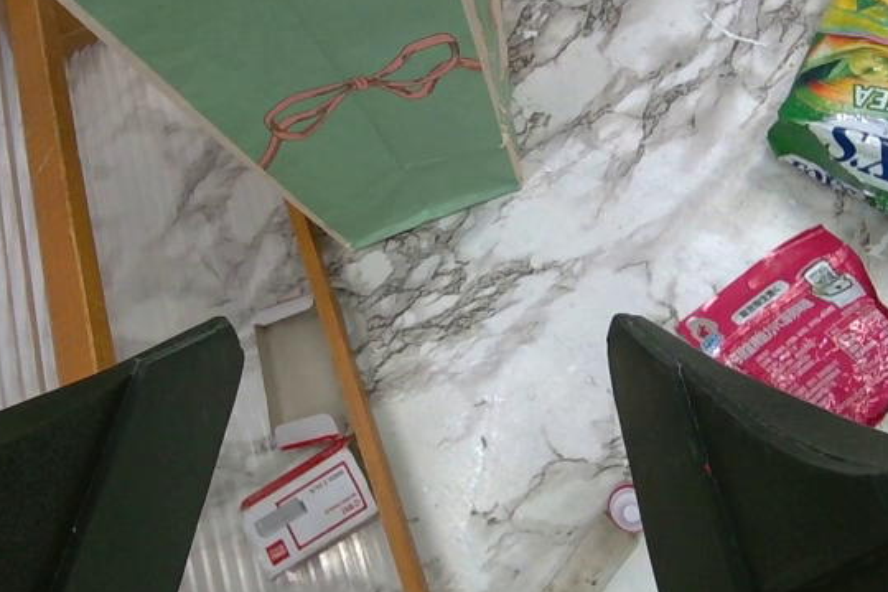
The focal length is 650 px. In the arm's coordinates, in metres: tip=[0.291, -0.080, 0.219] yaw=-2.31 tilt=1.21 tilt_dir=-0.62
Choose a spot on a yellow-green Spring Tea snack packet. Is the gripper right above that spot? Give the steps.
Yellow-green Spring Tea snack packet: at (878, 111)
Going straight down, the gripper lands at: (550, 404)
Offset right in the picture ≈ 0.167 m
Offset up in the picture ≈ 0.126 m
Picture right, in the arm's axes = (cos(yaw), sin(yaw)) = (cos(-2.31), sin(-2.31)) = (-0.674, -0.739)
Picture up, in the arm's axes = (-sin(yaw), cos(yaw)) = (0.739, -0.674)
Move = offset right × picture right + offset up × picture up = 0.167 × (-0.674, -0.739) + 0.126 × (0.739, -0.674) = (-0.019, -0.208) m
Goal = tip + move = (0.291, -0.080) + (-0.019, -0.208) = (0.272, -0.288) m
Distance to move = √((-0.019)² + (-0.208)²) = 0.209 m
Lined up (within 0.02 m)? 0.209 ≥ 0.02, so no
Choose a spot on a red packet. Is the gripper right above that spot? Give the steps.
Red packet: at (801, 324)
Going straight down, the gripper lands at: (550, 404)
Offset right in the picture ≈ 0.122 m
Offset up in the picture ≈ 0.031 m
Picture right, in the arm's axes = (cos(yaw), sin(yaw)) = (cos(-2.31), sin(-2.31)) = (-0.674, -0.739)
Picture up, in the arm's axes = (-sin(yaw), cos(yaw)) = (0.739, -0.674)
Move = offset right × picture right + offset up × picture up = 0.122 × (-0.674, -0.739) + 0.031 × (0.739, -0.674) = (-0.059, -0.111) m
Goal = tip + move = (0.291, -0.080) + (-0.059, -0.111) = (0.232, -0.191) m
Distance to move = √((-0.059)² + (-0.111)²) = 0.126 m
Lined up (within 0.02 m)? 0.126 ≥ 0.02, so no
